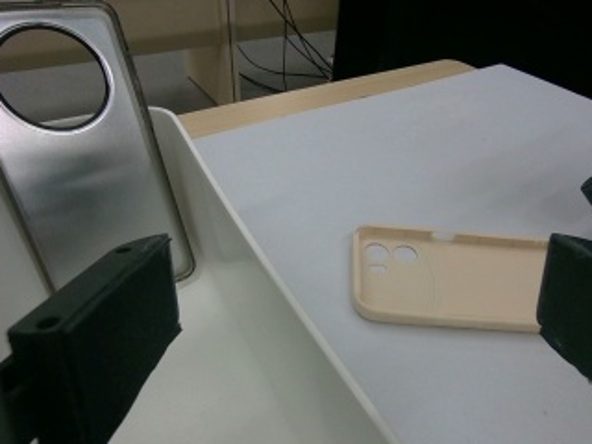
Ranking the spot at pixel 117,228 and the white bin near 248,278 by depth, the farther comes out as the spot at pixel 117,228.
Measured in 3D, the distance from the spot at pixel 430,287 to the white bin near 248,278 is 14.3 cm.
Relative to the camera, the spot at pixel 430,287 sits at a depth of 26.7 cm.
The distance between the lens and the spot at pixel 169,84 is 213.9 cm.
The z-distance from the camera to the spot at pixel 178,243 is 25.8 cm.
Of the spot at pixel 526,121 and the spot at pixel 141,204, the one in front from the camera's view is the spot at pixel 141,204.
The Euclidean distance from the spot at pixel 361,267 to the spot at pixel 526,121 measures 33.2 cm.
